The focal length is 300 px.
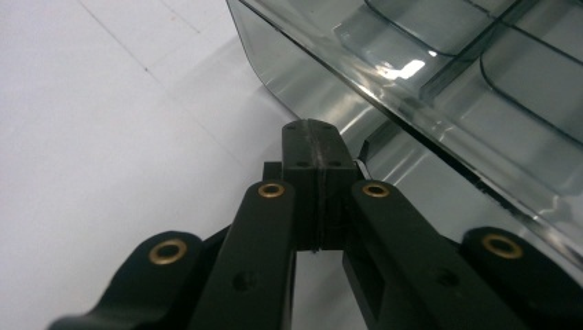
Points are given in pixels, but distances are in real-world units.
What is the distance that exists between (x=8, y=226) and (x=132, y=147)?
0.175 ft

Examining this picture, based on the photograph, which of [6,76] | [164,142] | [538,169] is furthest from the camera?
[6,76]

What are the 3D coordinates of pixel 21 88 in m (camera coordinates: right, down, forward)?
(-0.127, -0.036, 0.139)

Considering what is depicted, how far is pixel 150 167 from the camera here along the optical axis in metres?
0.117

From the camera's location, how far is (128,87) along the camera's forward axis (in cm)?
13.3

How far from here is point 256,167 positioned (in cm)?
11.3

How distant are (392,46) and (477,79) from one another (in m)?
0.036

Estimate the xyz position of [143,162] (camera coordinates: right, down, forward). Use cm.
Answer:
(-5.9, -0.1, 11.8)

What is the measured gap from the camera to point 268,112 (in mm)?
121

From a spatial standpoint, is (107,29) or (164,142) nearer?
(164,142)

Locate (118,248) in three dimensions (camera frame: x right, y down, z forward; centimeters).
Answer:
(-6.2, 3.0, 10.6)

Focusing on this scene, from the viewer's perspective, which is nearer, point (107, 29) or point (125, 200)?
point (125, 200)

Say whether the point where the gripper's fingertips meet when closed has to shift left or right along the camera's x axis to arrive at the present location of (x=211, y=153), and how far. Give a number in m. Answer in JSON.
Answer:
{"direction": "left", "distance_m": 0.036}

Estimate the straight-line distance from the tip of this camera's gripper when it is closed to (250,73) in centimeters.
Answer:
4.7

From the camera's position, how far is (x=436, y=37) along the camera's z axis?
12.5 cm

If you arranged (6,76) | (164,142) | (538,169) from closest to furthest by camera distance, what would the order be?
(538,169) < (164,142) < (6,76)

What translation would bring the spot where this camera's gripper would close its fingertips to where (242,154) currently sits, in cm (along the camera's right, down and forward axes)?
(-2.4, 0.0, 0.8)

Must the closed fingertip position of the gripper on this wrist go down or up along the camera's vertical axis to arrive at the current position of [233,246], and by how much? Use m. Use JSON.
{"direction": "down", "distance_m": 0.020}

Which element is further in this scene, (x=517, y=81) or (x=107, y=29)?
(x=107, y=29)

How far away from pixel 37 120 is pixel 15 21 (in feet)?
0.228

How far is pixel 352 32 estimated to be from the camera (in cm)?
13.1

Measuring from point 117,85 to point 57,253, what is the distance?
0.241 ft

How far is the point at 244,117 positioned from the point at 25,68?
4.54 inches

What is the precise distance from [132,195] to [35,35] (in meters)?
0.112

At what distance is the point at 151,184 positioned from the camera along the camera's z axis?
0.375 ft

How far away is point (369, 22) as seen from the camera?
13.2 centimetres

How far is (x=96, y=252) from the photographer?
4.20 inches
